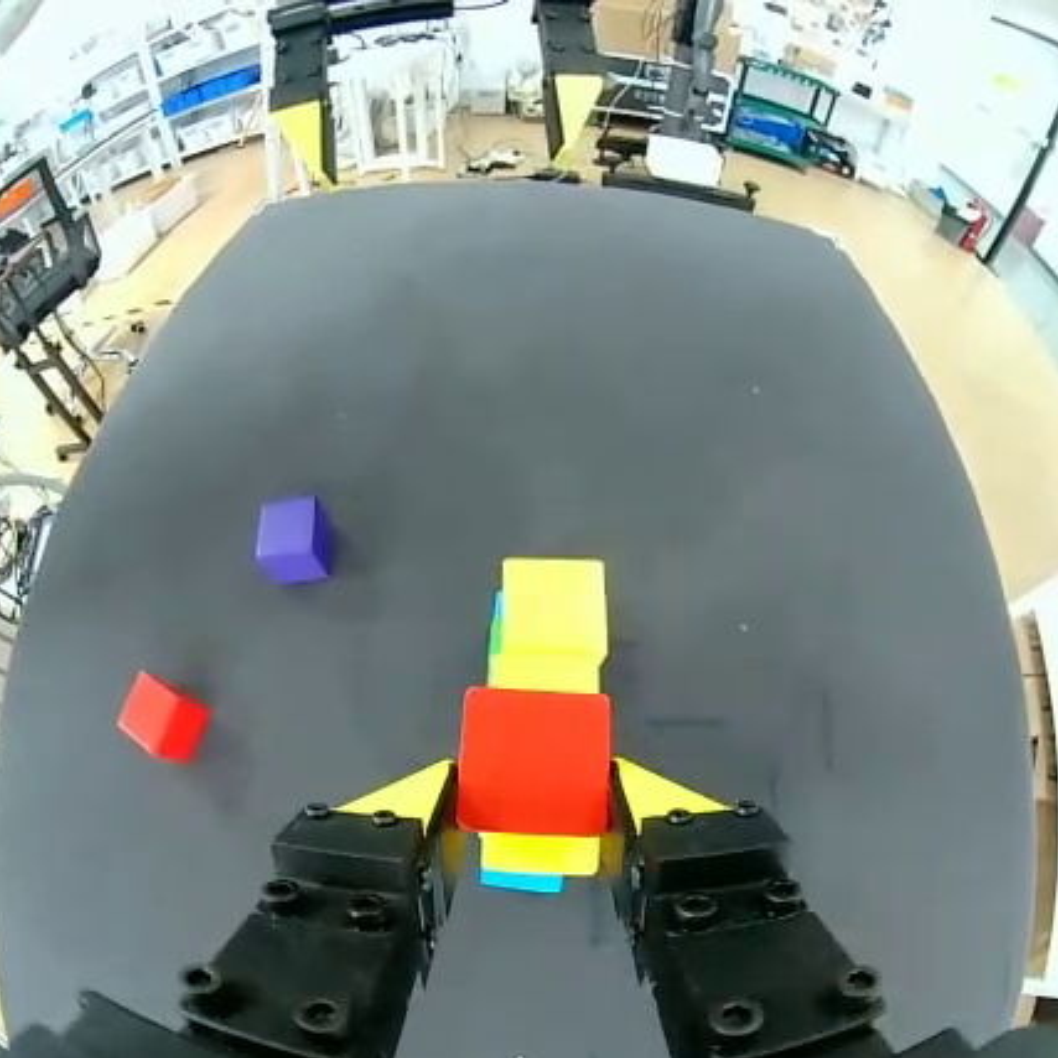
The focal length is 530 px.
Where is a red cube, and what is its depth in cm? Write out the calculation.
Location: (531, 759)
Edge pixels: (457, 761), (610, 761)
Size in the image = 610 - 457 = 153 px
True size ≈ 3.1 cm
Depth = focal length · true size / size in the image = 530 · 3.1 / 153 = 10.7 cm
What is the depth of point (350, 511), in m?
0.263
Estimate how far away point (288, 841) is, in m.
0.069
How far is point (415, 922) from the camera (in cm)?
6.5
